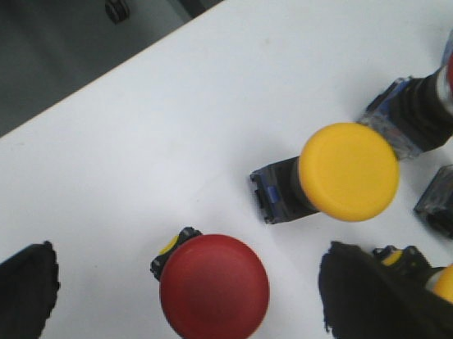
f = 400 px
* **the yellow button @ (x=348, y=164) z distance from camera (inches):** 5.9
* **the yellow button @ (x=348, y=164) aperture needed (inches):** 1.5
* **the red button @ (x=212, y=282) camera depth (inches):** 5.5
